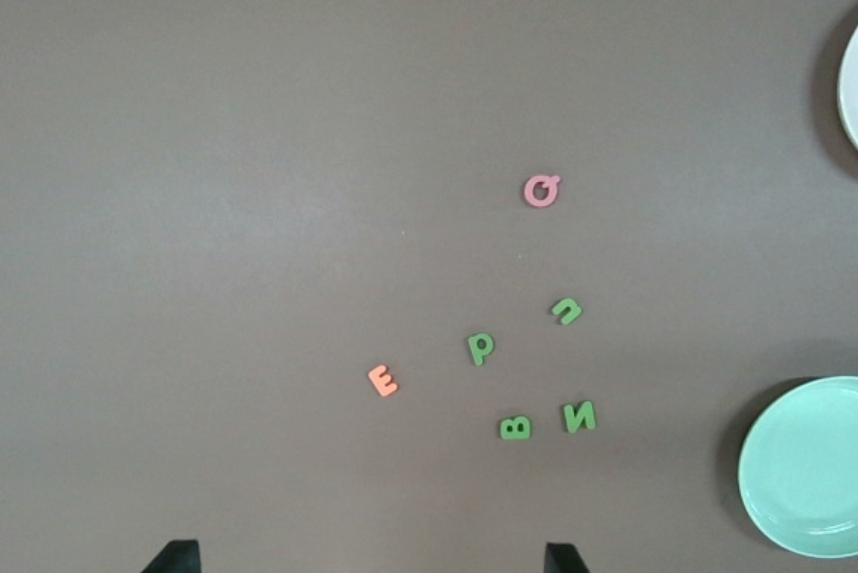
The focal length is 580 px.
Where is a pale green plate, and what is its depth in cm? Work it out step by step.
Position in the image: (821, 463)
Edge pixels: (811, 382), (811, 555)
Size in the image = 555 - 382 = 173 px
True size: about 18.8 cm
Depth = focal length * true size / size in the image = 580 * 18.8 / 173 = 63.0 cm
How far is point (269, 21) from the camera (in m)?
0.60
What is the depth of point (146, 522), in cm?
69.1
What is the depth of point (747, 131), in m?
0.59
